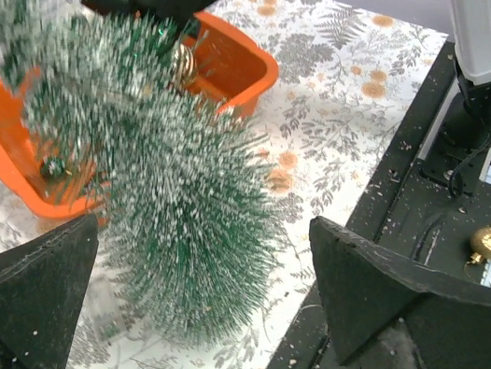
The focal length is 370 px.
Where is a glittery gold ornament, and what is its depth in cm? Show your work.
Position in the image: (487, 238)
Opposite edges: (486, 227), (486, 259)
Size in pixels = 259 - 227 = 32 px
Real size ≈ 3.8 cm
Depth = focal length · real size / size in pixels = 370 · 3.8 / 32 = 43.9 cm
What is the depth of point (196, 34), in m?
0.435
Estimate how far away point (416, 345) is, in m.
0.073
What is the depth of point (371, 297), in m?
0.093
